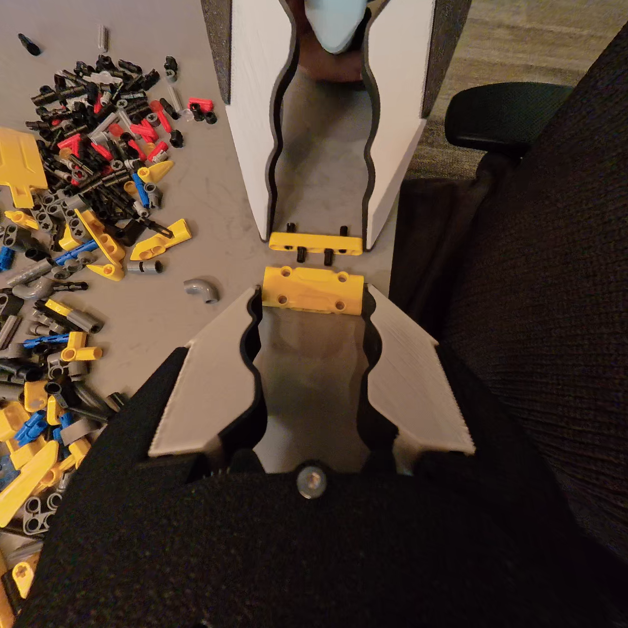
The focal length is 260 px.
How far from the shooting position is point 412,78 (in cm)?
11.0

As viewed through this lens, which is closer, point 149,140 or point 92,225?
point 92,225

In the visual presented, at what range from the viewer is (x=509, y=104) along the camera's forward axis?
0.29 meters

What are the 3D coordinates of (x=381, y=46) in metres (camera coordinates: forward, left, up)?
(0.106, -0.027, 0.108)

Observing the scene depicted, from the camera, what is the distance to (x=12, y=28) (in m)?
0.20

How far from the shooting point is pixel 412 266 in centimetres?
30.1

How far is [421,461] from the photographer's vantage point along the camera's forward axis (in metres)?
0.06

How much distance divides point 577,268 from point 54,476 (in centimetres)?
27.8

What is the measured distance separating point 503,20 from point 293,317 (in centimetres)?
193.1

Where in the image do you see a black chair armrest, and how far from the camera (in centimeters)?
(502, 115), 29.1 centimeters

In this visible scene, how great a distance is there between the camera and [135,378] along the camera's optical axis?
0.14 meters

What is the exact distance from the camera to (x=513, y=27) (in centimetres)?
120.3

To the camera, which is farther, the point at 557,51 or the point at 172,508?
the point at 557,51

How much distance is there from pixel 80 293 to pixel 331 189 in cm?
16.4

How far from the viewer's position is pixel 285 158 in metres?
0.18

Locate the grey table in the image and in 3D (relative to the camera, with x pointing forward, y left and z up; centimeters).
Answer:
(210,237), at (16.3, 6.4, 4.7)

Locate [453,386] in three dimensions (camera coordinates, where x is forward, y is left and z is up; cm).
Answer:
(7.8, -4.1, -2.1)

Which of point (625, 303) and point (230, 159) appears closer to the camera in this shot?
point (625, 303)
